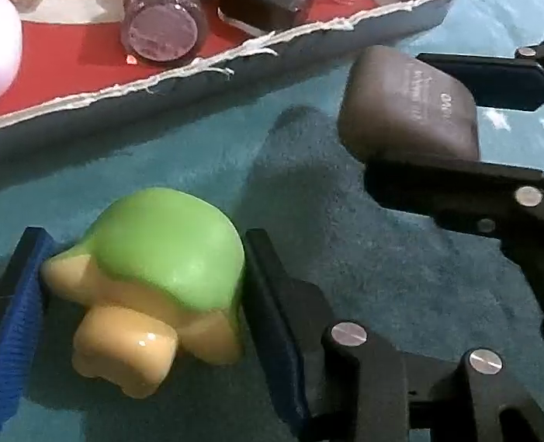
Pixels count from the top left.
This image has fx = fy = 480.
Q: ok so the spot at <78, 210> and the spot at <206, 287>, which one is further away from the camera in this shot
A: the spot at <78, 210>
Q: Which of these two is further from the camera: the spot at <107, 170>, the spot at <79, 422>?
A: the spot at <107, 170>
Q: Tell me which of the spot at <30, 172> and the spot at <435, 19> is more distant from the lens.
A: the spot at <435, 19>
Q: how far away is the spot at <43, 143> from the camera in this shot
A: 12.2 centimetres
